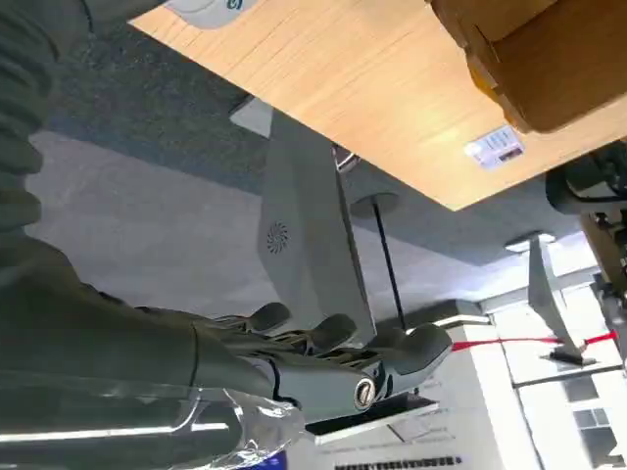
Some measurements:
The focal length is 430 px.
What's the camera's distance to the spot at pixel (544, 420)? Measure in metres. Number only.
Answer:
5.03
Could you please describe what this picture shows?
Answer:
A dark robotic hand reaches across a tilted indoor view, with a light wooden table holding an open cardboard box and a small printed label, and bright windows in the background.
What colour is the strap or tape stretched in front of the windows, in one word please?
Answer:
Red
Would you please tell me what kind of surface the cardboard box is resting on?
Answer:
It is on a light wooden tabletop.
